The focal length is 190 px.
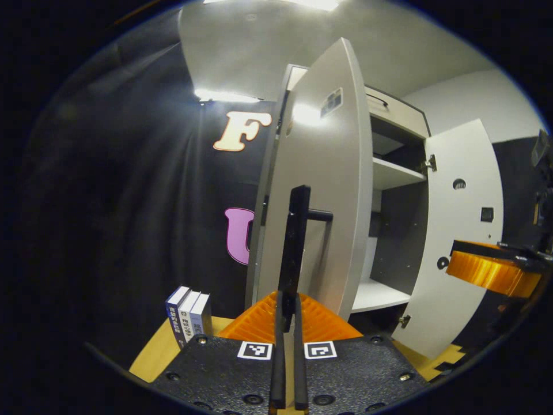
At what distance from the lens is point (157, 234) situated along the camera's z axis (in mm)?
694

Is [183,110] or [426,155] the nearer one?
[426,155]

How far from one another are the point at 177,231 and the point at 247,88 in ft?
3.905

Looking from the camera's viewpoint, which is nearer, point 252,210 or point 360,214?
point 360,214

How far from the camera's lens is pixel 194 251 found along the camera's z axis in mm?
830

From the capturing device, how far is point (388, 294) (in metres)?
0.480

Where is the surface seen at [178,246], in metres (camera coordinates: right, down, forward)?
(-0.481, 0.212, 0.791)

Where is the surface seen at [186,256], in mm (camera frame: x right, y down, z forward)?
(-453, 277, 819)

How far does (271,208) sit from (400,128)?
19.52 inches

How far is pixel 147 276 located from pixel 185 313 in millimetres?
385

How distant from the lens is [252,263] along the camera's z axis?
330 millimetres

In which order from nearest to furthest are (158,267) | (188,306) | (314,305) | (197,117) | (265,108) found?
1. (314,305)
2. (188,306)
3. (158,267)
4. (197,117)
5. (265,108)

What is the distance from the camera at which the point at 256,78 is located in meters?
1.077

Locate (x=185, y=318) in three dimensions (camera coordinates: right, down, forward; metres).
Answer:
(-0.254, 0.337, 0.368)

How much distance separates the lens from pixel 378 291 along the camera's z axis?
52.0 centimetres

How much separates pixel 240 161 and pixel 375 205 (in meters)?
0.709

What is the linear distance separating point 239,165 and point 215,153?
0.161 meters

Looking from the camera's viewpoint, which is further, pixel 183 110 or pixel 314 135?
pixel 183 110

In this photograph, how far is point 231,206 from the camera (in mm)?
890

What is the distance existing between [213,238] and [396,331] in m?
0.909

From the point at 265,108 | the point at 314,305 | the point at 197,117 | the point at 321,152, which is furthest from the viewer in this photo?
the point at 265,108

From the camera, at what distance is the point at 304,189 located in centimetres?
12.5

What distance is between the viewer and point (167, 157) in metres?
0.743
